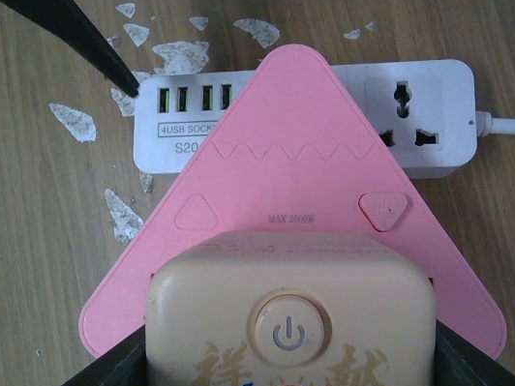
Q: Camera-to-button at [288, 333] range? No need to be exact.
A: About 7 centimeters.
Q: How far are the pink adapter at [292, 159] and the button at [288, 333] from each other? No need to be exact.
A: About 7 centimeters.
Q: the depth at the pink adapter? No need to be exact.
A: About 13 centimeters.
